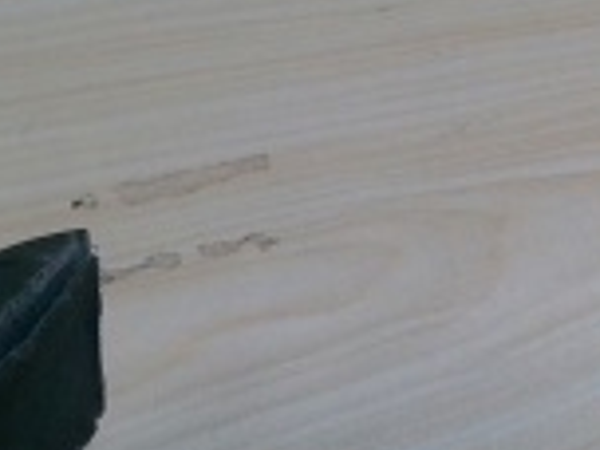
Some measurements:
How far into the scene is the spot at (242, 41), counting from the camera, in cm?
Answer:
Its depth is about 26.0 centimetres.
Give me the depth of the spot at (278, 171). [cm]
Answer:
The camera is 22.4 centimetres from the spot at (278, 171).
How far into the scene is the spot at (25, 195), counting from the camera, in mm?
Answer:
Its depth is about 216 millimetres.
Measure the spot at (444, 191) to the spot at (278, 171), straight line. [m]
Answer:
My estimate is 0.043 metres.
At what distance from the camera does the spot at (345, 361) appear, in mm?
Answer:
Depth: 187 millimetres.
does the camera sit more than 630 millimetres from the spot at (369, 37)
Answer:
no
